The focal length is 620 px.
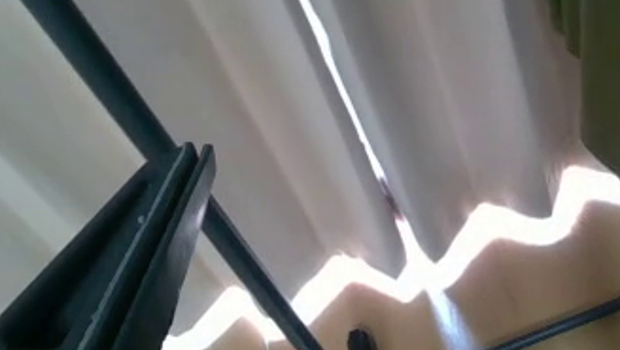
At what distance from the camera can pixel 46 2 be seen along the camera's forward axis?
34.2cm

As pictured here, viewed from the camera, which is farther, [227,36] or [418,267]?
[418,267]

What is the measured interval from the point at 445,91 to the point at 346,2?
17.3 centimetres

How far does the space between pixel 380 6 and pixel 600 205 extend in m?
0.506

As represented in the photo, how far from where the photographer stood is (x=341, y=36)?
0.641 meters

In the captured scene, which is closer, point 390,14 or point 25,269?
point 390,14

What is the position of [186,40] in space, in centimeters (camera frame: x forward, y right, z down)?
(62.5, -11.8, -13.1)

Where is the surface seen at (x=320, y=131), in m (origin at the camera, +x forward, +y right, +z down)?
(0.723, 0.014, -0.051)

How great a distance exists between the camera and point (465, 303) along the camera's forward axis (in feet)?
2.914

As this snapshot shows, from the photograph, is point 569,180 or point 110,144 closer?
point 110,144

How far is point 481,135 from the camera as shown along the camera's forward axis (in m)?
0.782

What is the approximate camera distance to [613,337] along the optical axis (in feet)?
2.542

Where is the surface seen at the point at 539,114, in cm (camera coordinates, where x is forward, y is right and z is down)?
(77.1, 29.8, -7.9)

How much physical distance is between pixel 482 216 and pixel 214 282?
1.399ft

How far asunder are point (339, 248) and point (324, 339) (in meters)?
0.148

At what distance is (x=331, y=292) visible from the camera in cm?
94.1

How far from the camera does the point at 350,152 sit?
764mm

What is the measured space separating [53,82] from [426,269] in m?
0.579

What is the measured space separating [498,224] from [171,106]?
529 millimetres

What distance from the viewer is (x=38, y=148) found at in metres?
0.686

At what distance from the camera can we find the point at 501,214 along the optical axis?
36.29 inches
